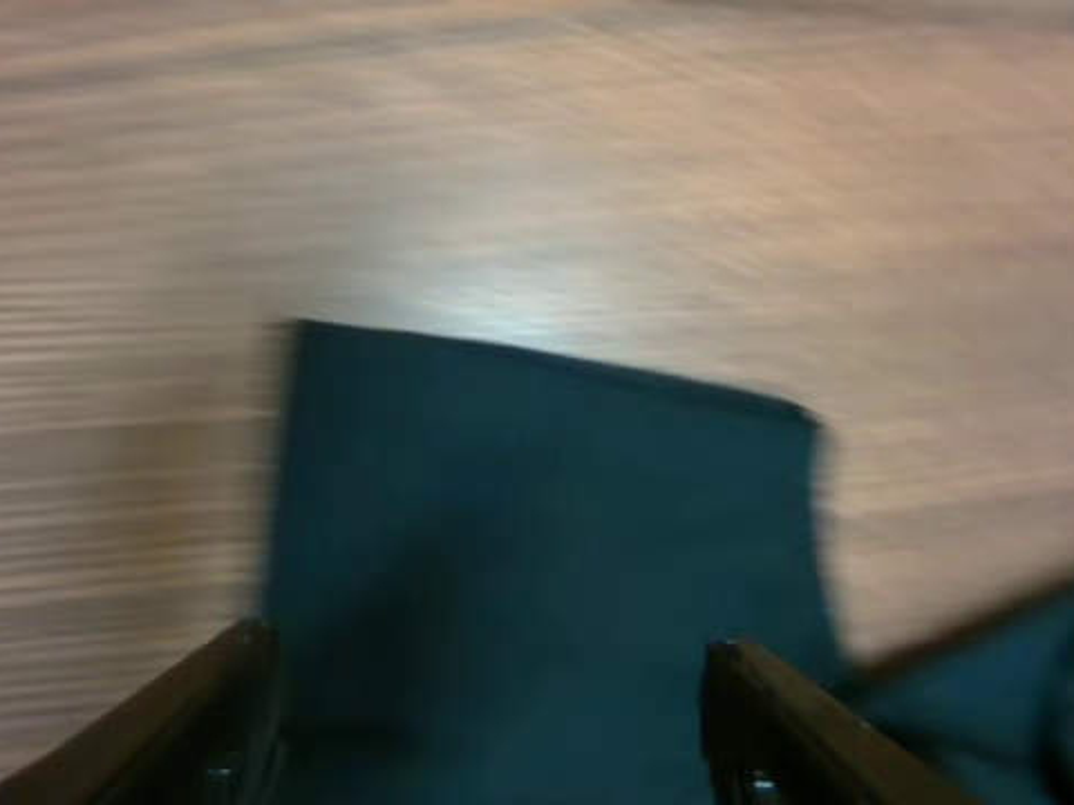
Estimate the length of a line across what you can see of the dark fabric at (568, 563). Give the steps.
Physical span ~ 15.7 cm
Edges: (271, 563), (813, 563)
Span in pixels = 813 - 271 = 542 px
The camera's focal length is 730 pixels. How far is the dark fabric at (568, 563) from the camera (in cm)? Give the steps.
Distance from the camera = focal length * physical span / span in pixels = 730 * 15.7 / 542 = 21.1 cm
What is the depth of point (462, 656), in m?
0.195
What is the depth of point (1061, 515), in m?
0.241
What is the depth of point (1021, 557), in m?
0.237
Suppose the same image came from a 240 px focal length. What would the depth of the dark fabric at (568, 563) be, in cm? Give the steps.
Distance from the camera = focal length * physical span / span in pixels = 240 * 15.7 / 542 = 7.0 cm
